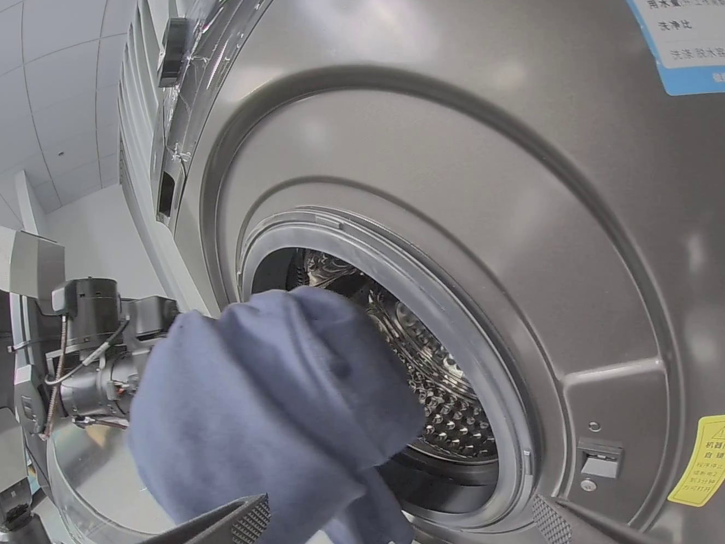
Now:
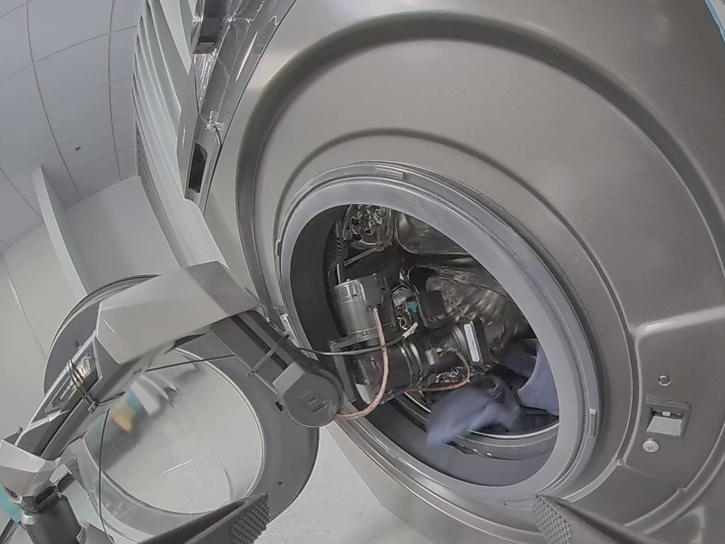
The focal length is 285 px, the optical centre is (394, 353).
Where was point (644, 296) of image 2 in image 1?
[570, 348]
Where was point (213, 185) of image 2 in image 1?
[181, 211]
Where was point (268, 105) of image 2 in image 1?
[226, 141]
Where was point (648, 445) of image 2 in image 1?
[585, 484]
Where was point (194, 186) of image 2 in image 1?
[164, 210]
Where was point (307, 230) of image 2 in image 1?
[263, 266]
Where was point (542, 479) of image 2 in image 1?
[489, 511]
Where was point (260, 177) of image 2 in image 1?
[222, 210]
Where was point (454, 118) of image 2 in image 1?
[384, 170]
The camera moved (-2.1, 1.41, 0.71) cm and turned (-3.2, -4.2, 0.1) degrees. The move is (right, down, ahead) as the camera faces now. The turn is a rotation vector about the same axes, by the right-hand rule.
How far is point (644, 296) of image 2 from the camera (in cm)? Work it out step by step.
Match in image 1: (570, 348)
Lens distortion: too large to triangulate
Depth by eye ≈ 8.6 cm
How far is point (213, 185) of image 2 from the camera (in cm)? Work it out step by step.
Match in image 1: (181, 211)
Lens distortion: too large to triangulate
Depth by eye ≈ 26.3 cm
